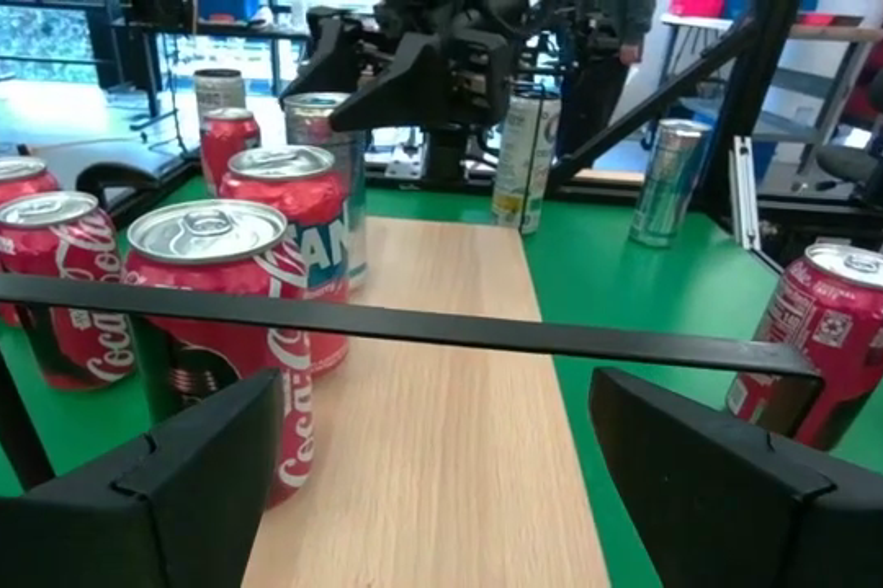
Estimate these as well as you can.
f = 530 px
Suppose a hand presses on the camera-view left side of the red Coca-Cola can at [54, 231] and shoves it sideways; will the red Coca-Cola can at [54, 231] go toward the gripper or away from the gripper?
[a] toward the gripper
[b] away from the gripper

a

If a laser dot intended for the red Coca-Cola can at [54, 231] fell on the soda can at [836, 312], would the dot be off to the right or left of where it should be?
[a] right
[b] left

a

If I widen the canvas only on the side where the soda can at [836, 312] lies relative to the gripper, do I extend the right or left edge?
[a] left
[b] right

b

